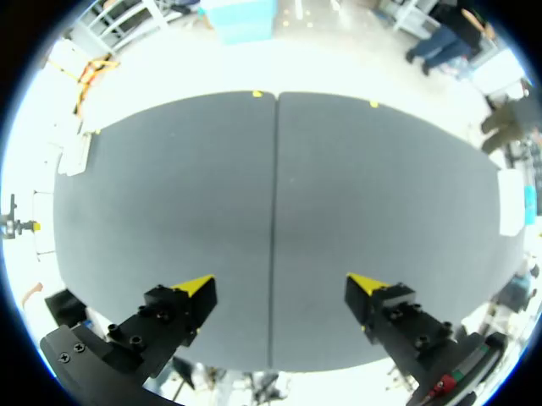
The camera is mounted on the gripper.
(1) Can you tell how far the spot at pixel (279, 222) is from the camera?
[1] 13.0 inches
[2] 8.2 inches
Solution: [1] 13.0 inches
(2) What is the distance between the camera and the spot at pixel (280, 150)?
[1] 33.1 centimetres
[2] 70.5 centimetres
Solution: [1] 33.1 centimetres
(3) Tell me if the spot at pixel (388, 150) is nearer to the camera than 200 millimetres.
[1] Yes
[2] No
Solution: [2] No
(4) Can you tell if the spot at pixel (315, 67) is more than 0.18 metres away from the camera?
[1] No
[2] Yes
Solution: [2] Yes
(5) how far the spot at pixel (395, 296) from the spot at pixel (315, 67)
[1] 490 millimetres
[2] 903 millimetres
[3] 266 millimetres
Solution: [1] 490 millimetres
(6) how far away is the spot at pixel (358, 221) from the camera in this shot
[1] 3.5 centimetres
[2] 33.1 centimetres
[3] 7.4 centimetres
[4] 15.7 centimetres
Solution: [2] 33.1 centimetres
